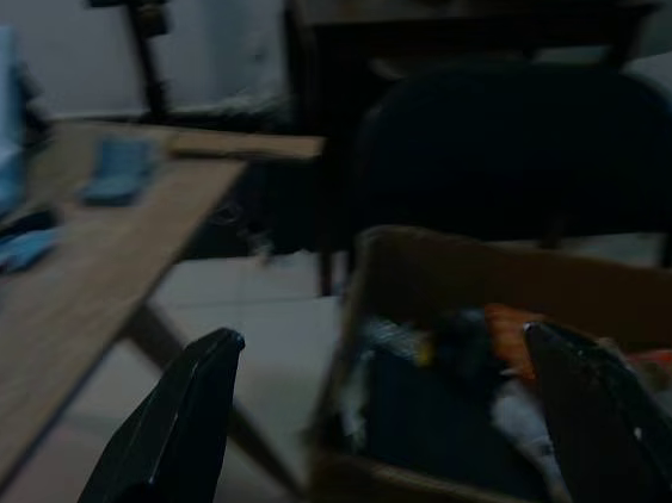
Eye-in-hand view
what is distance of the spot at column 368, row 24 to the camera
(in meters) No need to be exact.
Approximately 0.92 m.
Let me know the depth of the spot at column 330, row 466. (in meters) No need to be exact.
Looks like 0.40 m.
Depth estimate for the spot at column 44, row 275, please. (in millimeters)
Roughly 348 mm.
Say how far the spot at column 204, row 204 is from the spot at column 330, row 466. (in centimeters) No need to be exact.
Looks like 24 cm.
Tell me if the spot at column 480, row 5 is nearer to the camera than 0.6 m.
no
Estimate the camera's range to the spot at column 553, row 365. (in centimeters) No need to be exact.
The spot at column 553, row 365 sits about 10 cm away.
